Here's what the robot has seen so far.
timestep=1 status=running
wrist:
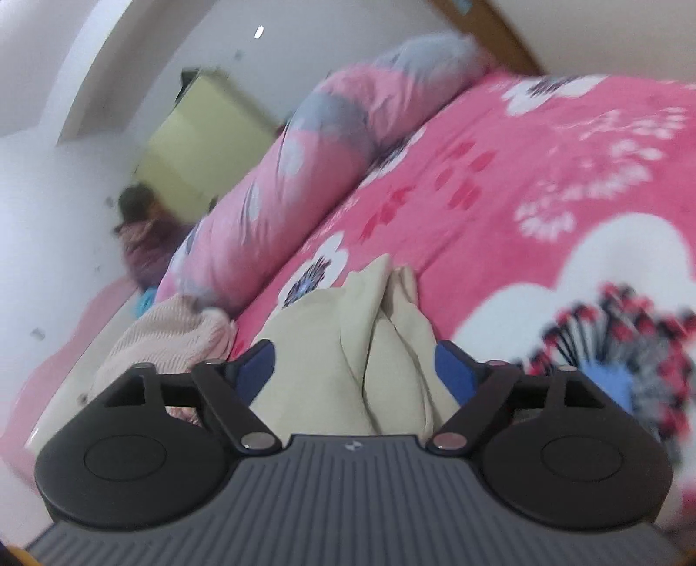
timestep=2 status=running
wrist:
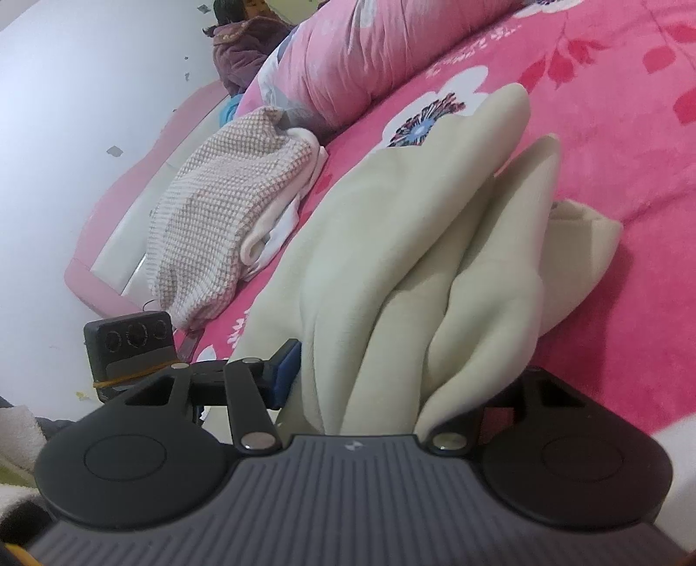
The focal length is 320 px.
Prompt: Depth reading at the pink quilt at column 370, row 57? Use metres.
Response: 0.5 m

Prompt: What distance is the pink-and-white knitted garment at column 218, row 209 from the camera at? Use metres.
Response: 0.6 m

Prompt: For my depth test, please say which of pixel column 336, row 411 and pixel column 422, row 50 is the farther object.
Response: pixel column 422, row 50

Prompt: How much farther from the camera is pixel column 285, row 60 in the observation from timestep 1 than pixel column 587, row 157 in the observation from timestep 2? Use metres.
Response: 1.8 m

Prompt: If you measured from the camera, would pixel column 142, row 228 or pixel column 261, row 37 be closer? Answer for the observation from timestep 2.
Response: pixel column 261, row 37

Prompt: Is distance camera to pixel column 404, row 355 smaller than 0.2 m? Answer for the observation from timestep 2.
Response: yes

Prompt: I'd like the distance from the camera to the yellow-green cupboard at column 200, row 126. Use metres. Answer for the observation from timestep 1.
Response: 2.0 m

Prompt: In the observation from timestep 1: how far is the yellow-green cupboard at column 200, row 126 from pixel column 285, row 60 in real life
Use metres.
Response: 0.8 m

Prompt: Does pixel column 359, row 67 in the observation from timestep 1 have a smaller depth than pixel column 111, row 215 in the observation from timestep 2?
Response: yes

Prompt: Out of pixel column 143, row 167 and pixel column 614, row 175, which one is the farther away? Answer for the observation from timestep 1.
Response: pixel column 143, row 167

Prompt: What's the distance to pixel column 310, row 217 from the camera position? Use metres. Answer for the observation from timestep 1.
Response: 0.8 m

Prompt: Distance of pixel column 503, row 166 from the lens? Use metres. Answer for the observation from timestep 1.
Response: 0.4 m

